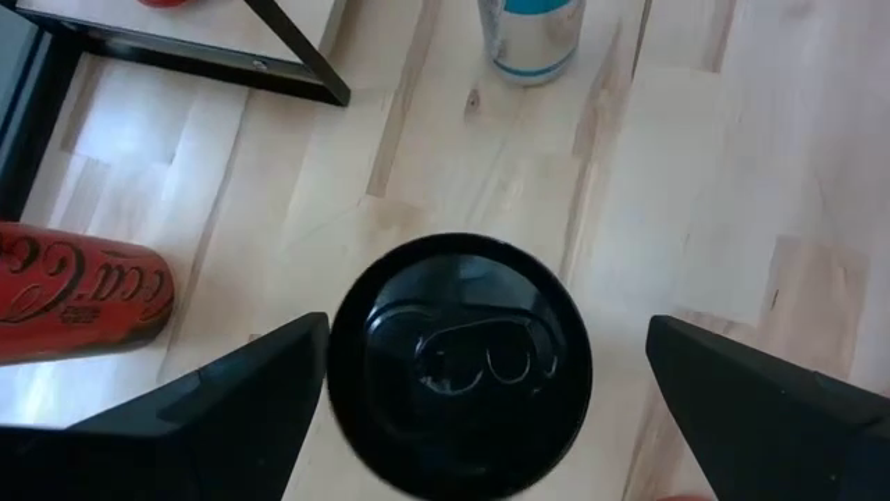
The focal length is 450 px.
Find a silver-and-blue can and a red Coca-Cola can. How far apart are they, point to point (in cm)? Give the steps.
Silver-and-blue can: pixel (531, 35), depth ≈ 20.7 cm
Red Coca-Cola can: pixel (84, 295), depth ≈ 21.3 cm
Offset in the image plane ≈ 24.5 cm
Depth offset = 21.3 - 20.7 = 0.6 cm
Total distance = √(offset in the image plane² + depth offset²) = √(24.5² + 0.6²) = 24.5 cm
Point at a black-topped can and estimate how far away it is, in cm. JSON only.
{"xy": [459, 365], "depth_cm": 9.2}
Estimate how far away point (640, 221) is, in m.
0.238
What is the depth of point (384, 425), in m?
0.092
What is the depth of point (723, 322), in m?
0.226
